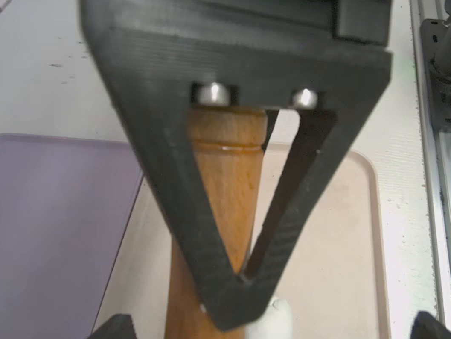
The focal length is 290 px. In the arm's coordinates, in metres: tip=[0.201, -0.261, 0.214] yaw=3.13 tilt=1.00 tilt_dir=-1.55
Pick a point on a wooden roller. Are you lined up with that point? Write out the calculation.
Wooden roller: at (233, 203)
Going straight down, the gripper lands at: (240, 305)
Gap right in the image: about 0.000 m
Gap up in the image: about 0.024 m
Image right, in the arm's axes = (cos(yaw), sin(yaw)) = (cos(3.13), sin(3.13)) = (-1.000, 0.012)
Image up, in the arm's axes = (-sin(yaw), cos(yaw)) = (-0.012, -1.000)
Move = gap right * image right + gap up * image up = 0.000 * (-1.000, 0.012) + 0.024 * (-0.012, -1.000) = (0.000, -0.024) m
Goal = tip + move = (0.201, -0.261) + (0.000, -0.024) = (0.201, -0.285) m
Distance to move = sqrt(0.000^2 + (-0.024)^2) = 0.024 m
Lined up (within 0.02 m)? 0.024 >= 0.02, so no
